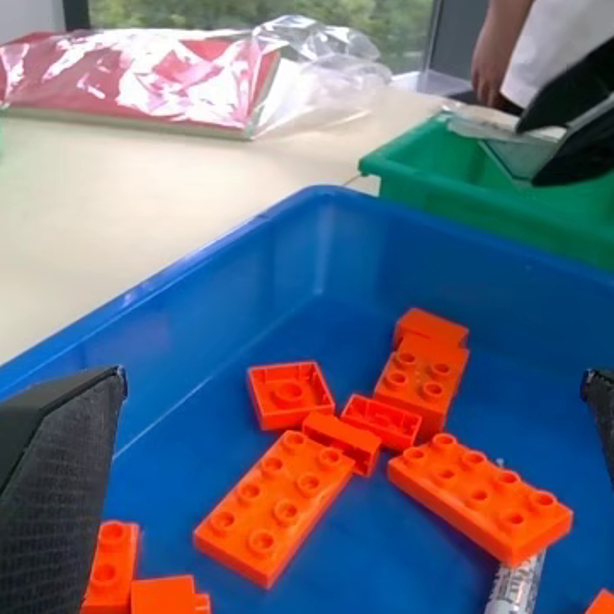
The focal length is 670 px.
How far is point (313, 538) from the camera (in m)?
0.227
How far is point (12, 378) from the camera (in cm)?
19.9
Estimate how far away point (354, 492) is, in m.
0.244
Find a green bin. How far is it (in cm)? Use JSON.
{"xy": [439, 181], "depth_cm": 31.9}
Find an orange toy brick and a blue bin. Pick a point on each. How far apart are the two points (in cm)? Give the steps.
Orange toy brick: pixel (511, 517), depth ≈ 21.6 cm
Blue bin: pixel (375, 606), depth ≈ 20.8 cm
Gap in the image plane ≈ 5.2 cm
Depth gap = 21.6 - 20.8 = 0.8 cm
Total distance = sqrt(gap in the image plane^2 + depth gap^2) = sqrt(5.2^2 + 0.8^2) = 5.3 cm
